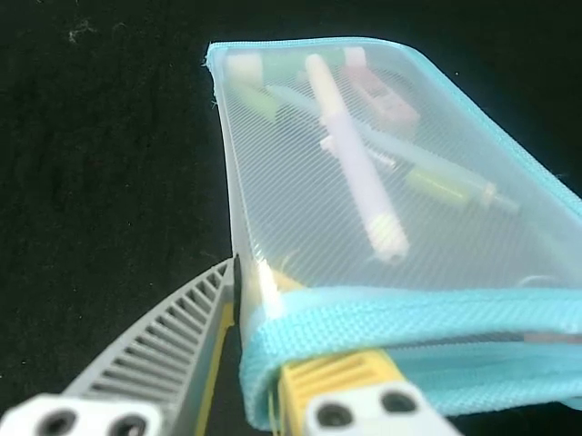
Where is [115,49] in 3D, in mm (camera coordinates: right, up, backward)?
(-108, 107, -272)

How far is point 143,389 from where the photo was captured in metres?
0.083

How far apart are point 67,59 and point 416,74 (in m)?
0.221

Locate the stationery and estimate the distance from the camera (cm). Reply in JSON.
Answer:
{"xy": [350, 154], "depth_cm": 18.9}

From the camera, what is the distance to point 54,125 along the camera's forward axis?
0.859ft

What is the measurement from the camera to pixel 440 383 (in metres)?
0.110

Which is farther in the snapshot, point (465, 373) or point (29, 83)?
point (29, 83)

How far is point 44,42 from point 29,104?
45 mm

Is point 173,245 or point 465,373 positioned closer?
point 465,373

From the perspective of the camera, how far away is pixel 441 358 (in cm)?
11.3

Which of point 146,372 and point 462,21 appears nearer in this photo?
point 146,372

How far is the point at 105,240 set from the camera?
0.243 meters

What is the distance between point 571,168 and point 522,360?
0.618 ft

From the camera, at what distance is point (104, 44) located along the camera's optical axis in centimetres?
27.3

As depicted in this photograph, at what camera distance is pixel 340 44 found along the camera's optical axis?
251 mm

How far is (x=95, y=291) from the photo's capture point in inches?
9.30

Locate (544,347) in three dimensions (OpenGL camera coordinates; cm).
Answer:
(7.5, -3.8, -11.7)

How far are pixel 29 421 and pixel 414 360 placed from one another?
0.291 ft
